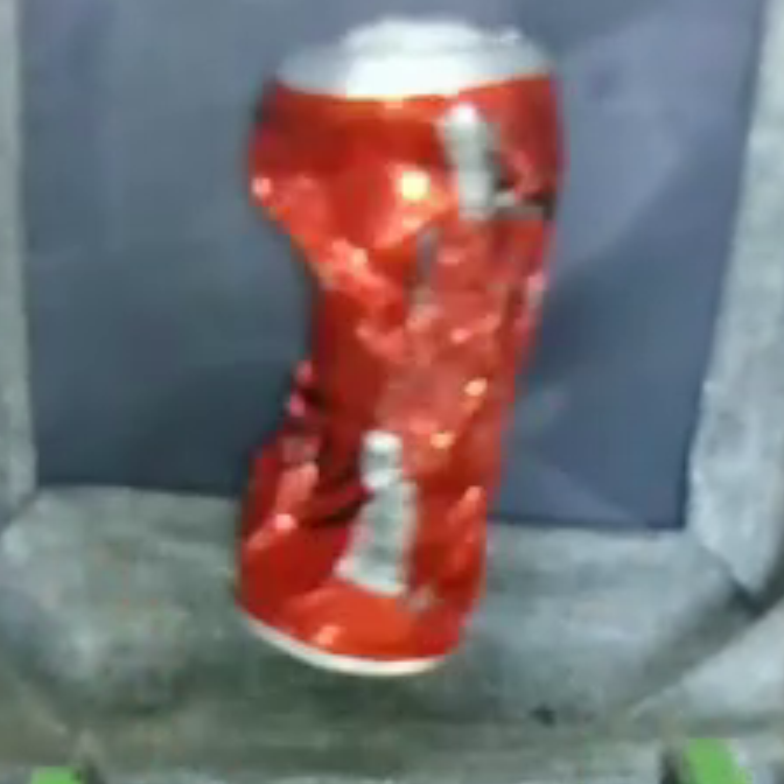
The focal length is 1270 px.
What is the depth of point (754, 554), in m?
0.294
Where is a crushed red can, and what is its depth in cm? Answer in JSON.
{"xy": [404, 134], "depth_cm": 22.0}
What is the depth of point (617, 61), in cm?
25.6
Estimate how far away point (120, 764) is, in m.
0.270
